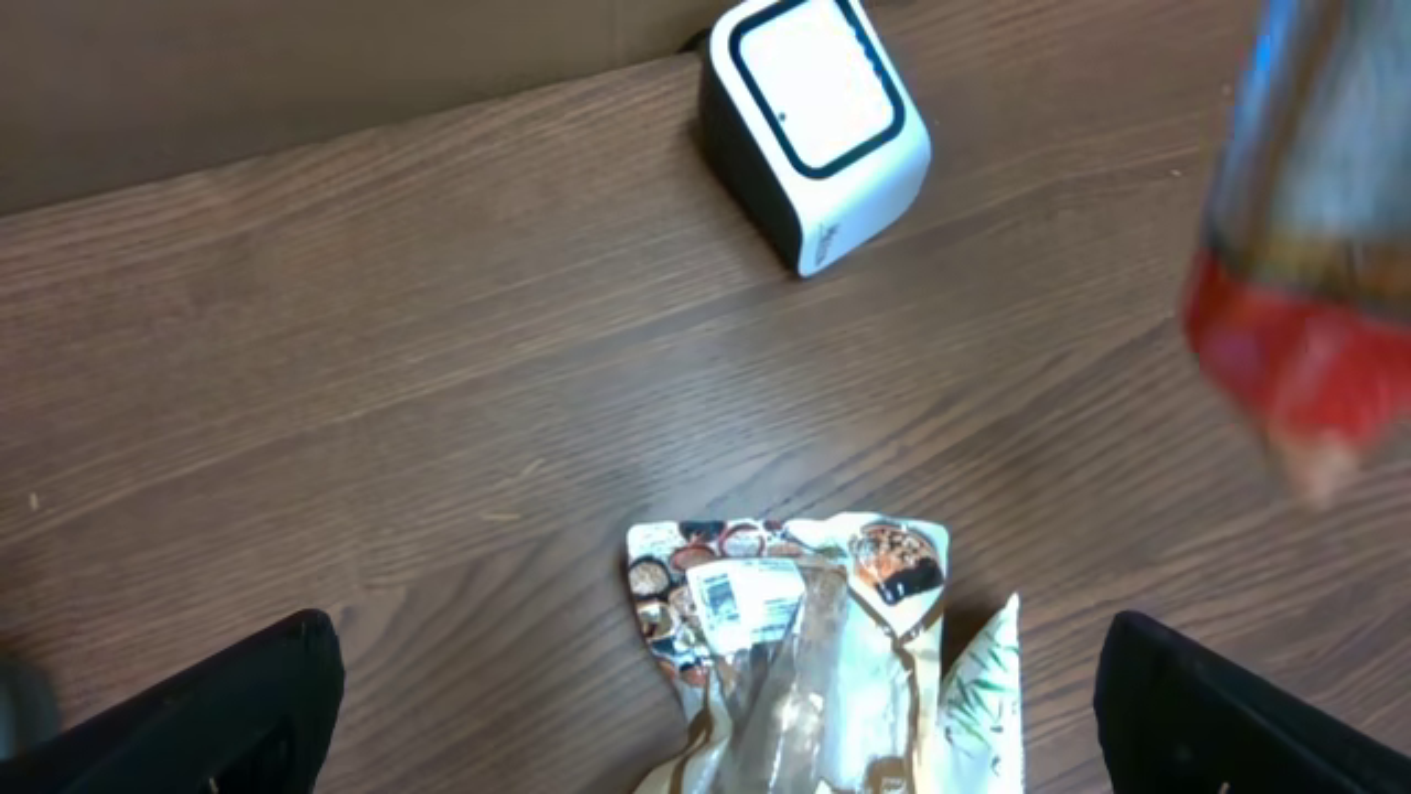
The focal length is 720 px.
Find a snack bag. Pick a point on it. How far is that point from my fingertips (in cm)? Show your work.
Where the fingertips would meet: pixel (701, 653), depth ≈ 9.5 cm
Snack bag: pixel (790, 607), depth ≈ 31.3 cm
Forward = object depth − fingertip depth = 31.3 − 9.5 = 21.8 cm
Right of the fingertips ≈ 3.7 cm
Down from the fingertips ≈ 5.7 cm
Distance = √(forward² + right² + down²) = √(21.8² + 3.7² + 5.7²) = 22.8 cm
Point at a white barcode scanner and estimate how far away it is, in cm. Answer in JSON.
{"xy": [816, 140], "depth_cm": 35.0}
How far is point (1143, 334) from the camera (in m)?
0.42
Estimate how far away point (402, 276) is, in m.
0.39
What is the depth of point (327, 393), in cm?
36.5
